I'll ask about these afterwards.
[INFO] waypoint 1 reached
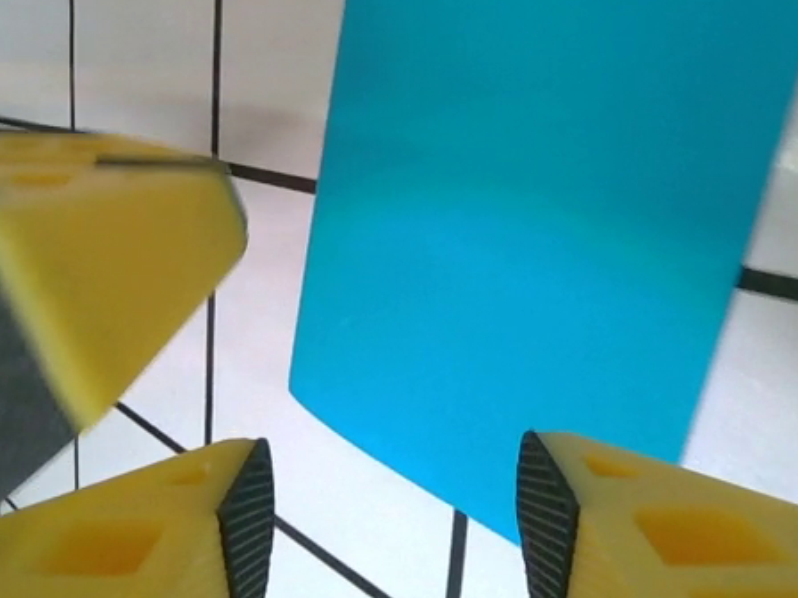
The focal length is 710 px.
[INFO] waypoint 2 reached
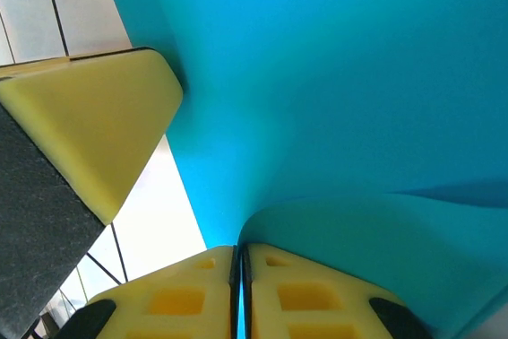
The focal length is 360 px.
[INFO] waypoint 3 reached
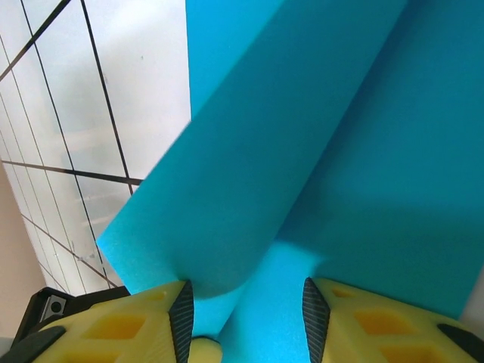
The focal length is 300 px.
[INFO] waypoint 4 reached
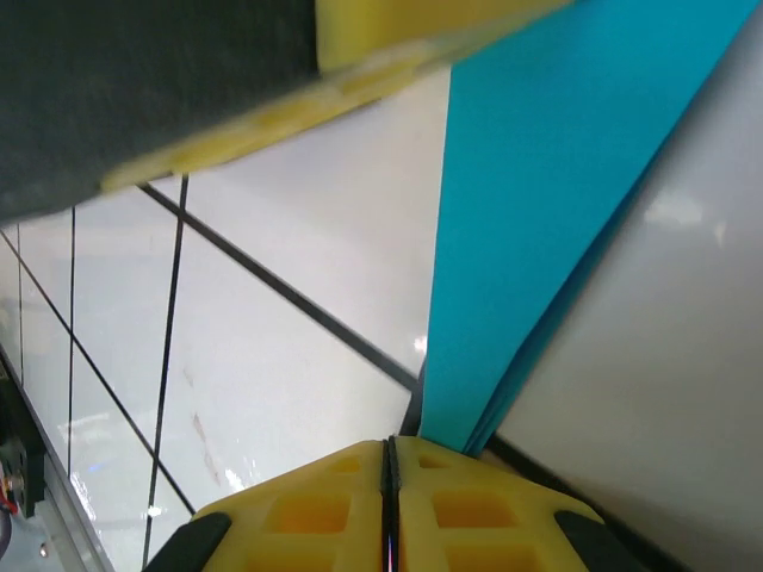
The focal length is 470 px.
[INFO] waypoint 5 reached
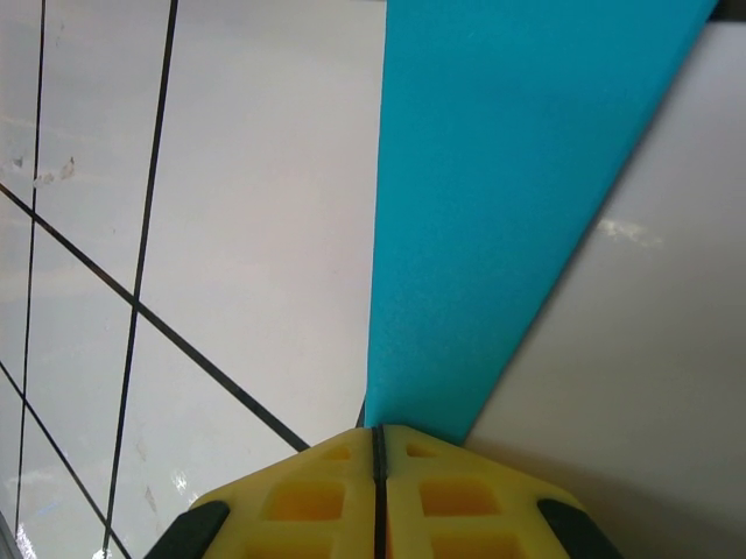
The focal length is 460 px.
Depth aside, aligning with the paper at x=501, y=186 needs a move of 1.8 centimetres right and 5.4 centimetres up.
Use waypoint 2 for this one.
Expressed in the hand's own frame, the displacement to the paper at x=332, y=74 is 1.5 centimetres right, 5.4 centimetres up and 0.8 centimetres back.
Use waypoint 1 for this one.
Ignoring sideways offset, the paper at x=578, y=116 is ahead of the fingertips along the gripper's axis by 5.6 centimetres.
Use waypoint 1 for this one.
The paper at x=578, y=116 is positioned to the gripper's right.
